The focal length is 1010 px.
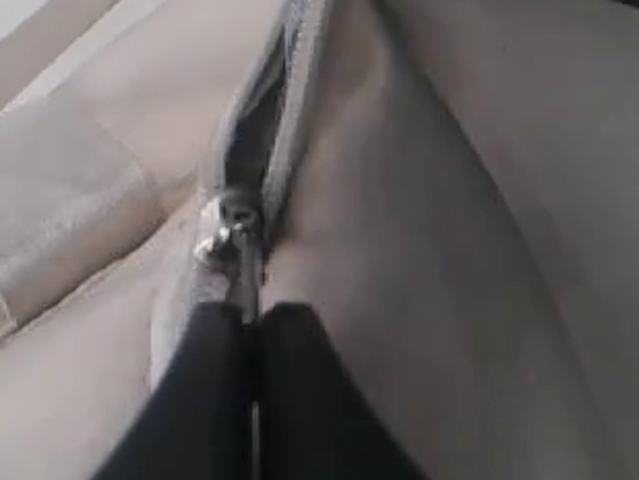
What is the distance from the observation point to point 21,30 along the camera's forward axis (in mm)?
426

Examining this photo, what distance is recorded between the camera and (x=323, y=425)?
0.299 ft

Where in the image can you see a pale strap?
[58, 27]

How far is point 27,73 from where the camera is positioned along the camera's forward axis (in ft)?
1.377

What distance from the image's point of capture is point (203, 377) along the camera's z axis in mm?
98

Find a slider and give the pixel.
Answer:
(232, 228)

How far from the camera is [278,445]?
3.60 inches

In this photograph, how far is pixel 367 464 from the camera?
0.281ft
